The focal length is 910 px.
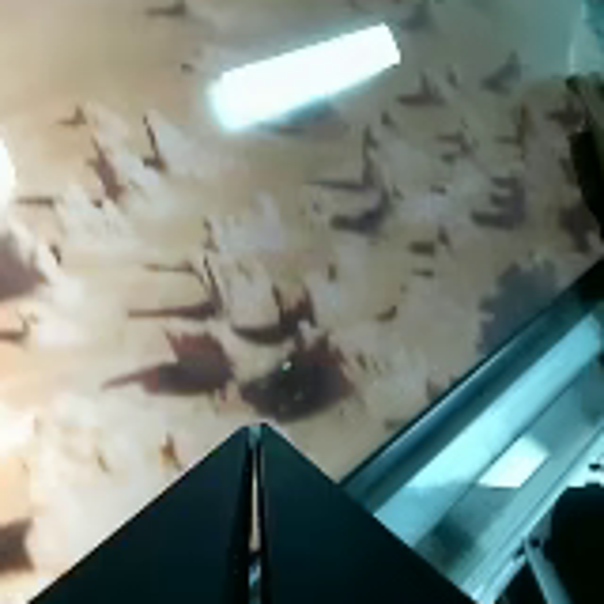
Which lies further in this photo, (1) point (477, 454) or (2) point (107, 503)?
(1) point (477, 454)

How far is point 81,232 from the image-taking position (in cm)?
53.2

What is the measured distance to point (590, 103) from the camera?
0.989 m

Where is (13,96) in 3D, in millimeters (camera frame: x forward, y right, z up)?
(518, -167, 119)

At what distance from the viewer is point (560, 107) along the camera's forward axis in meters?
0.981

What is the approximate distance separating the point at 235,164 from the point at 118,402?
197 mm

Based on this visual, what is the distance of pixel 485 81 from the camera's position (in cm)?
88.6

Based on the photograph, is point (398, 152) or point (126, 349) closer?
point (126, 349)

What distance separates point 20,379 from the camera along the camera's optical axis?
19.23 inches

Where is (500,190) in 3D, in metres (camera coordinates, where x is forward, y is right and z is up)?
(0.871, 0.187, 0.105)

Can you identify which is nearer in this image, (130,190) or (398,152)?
(130,190)

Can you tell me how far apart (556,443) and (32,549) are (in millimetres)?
539

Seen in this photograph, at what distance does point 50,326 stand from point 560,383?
540 millimetres

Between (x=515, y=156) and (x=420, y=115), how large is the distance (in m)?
0.146

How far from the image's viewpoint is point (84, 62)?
556 mm

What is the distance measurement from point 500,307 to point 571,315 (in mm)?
133

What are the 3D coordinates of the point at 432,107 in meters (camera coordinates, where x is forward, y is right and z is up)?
(0.815, 0.115, 0.172)

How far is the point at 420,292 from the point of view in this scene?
749mm

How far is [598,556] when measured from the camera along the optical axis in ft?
2.444

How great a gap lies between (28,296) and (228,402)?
15.2 cm

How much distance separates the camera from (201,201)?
603mm
